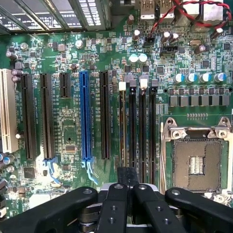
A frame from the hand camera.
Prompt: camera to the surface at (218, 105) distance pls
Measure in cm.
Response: 19.9 cm.

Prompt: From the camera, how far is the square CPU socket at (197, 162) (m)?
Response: 0.203 m.

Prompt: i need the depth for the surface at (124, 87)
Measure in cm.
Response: 18.7 cm.

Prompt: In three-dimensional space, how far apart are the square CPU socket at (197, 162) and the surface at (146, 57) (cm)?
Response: 12.1 cm.

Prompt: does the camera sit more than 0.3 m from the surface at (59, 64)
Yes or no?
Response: No.

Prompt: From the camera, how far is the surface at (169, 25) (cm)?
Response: 19.3 cm.

